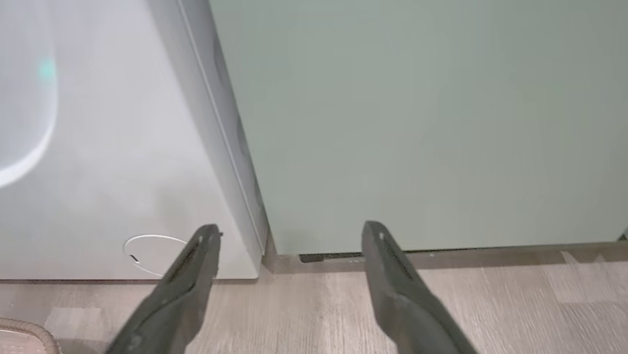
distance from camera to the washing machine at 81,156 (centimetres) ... 30
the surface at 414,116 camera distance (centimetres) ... 28
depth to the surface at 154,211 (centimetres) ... 36
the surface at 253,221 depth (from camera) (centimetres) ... 43
